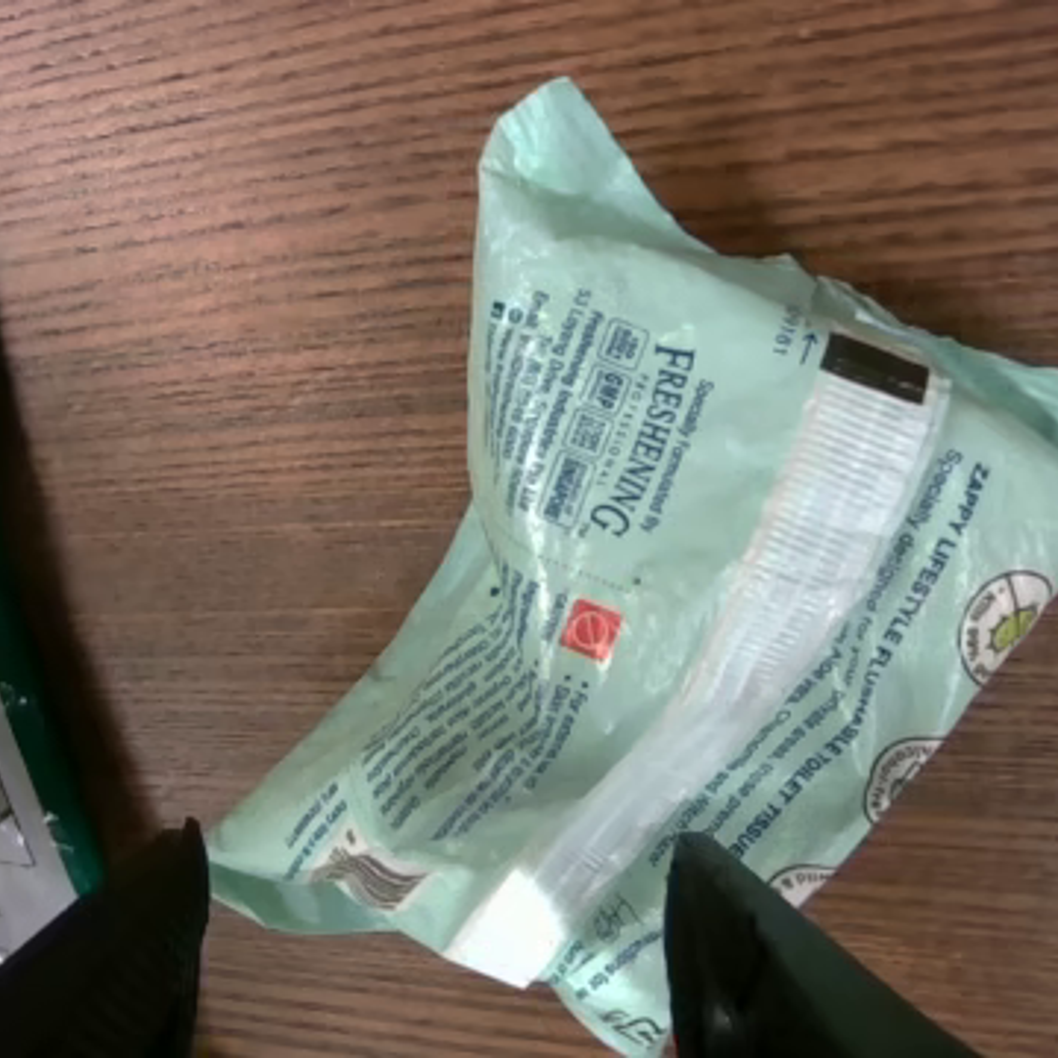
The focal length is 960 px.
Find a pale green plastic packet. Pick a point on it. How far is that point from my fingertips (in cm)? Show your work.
Where the fingertips would meet: pixel (432, 877), depth ≈ 9.5 cm
Pale green plastic packet: pixel (800, 501), depth ≈ 9.3 cm
Ahead = object depth - fingertip depth = 9.3 - 9.5 = -0.2 cm
Right of the fingertips ≈ 3.6 cm
Down from the fingertips ≈ -3.7 cm
Straight-line distance = √(ahead² + right² + down²) = √((-0.2)² + 3.6² + (-3.7)²) = 5.2 cm
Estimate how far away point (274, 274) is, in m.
0.14
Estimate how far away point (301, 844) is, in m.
0.12
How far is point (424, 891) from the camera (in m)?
0.12
